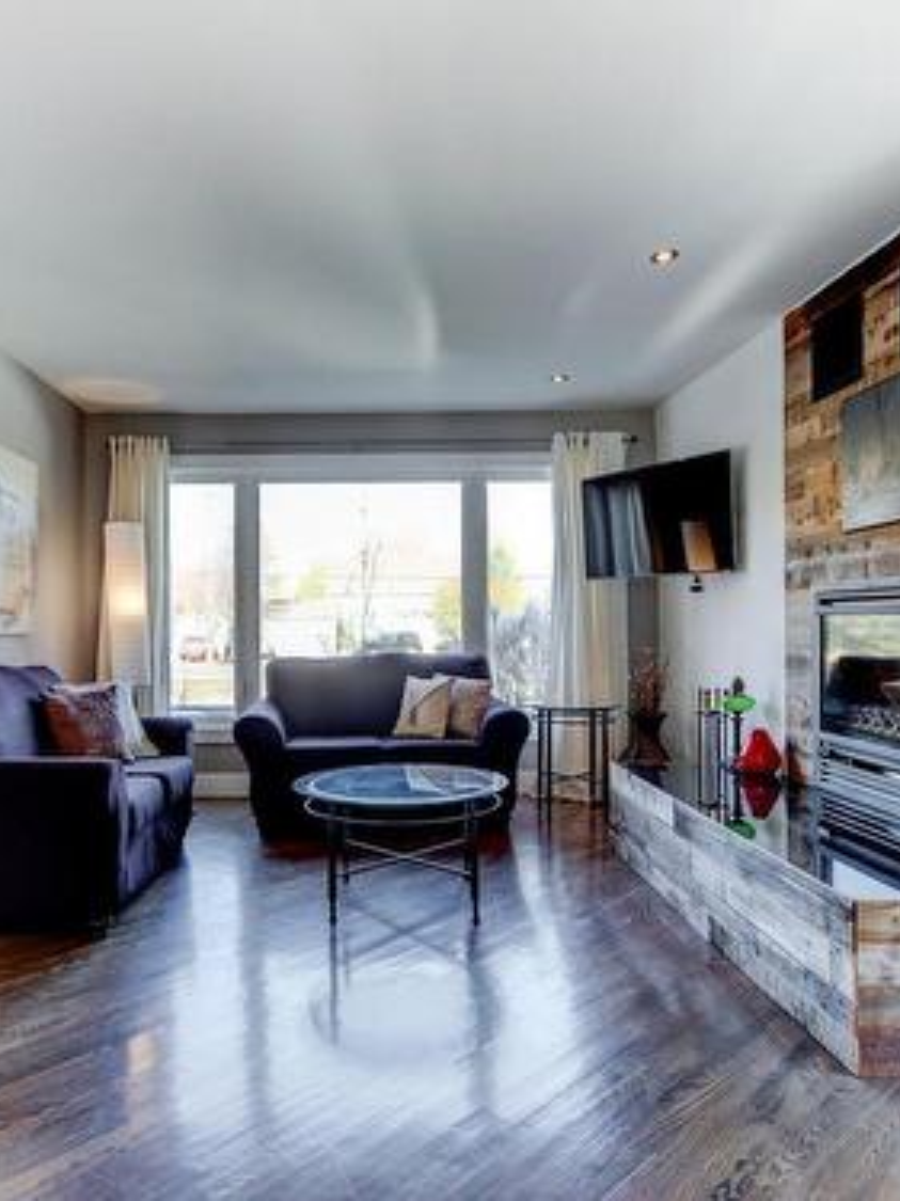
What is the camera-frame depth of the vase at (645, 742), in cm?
511.3
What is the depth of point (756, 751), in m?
4.051
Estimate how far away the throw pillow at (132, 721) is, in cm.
456.4
